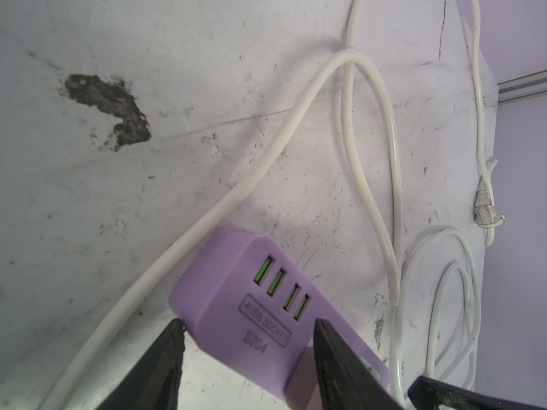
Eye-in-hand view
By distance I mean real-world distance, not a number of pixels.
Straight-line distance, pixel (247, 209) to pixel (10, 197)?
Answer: Roughly 0.094 meters.
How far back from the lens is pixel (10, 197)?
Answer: Roughly 0.070 meters.
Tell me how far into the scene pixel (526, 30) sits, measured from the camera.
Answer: Roughly 0.387 meters.
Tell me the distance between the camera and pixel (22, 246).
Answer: Roughly 0.072 meters.
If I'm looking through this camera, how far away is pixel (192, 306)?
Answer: Roughly 0.089 meters.
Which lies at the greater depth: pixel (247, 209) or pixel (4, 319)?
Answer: Pixel (247, 209).
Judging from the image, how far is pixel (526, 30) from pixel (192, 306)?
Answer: Roughly 0.592 meters.
